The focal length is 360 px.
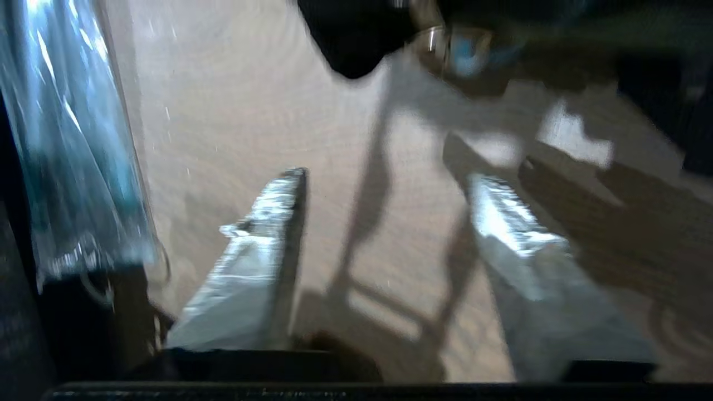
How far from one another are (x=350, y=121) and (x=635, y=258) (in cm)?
20.7

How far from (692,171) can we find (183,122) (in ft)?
1.353

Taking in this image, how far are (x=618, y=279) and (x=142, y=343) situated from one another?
0.701 m

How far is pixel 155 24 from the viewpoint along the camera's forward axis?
13.94 inches

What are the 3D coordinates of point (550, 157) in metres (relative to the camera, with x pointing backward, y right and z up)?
(-0.218, 0.116, 0.027)

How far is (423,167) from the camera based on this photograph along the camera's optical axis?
0.856 feet

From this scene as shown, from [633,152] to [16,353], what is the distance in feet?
2.541

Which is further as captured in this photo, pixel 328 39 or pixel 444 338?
pixel 444 338

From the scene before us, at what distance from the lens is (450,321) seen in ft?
0.956

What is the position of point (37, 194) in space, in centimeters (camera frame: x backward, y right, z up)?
(-42.6, -38.3, 1.0)

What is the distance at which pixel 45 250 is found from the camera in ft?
1.499

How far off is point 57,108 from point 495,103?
18.20 inches

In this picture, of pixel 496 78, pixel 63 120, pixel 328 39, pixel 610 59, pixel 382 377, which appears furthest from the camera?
pixel 63 120

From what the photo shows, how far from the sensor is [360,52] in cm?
14.9

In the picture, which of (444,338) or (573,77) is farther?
(444,338)

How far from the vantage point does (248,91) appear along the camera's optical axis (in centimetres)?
32.0

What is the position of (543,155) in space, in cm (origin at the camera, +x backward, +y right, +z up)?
(-21.9, 11.3, 2.9)

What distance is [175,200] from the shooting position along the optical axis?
0.432 meters

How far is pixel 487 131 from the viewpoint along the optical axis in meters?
0.231

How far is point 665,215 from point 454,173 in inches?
4.71

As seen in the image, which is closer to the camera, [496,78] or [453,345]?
[496,78]

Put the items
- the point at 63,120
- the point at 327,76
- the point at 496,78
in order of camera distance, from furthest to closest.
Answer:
the point at 63,120 → the point at 327,76 → the point at 496,78

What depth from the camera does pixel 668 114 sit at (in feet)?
0.588
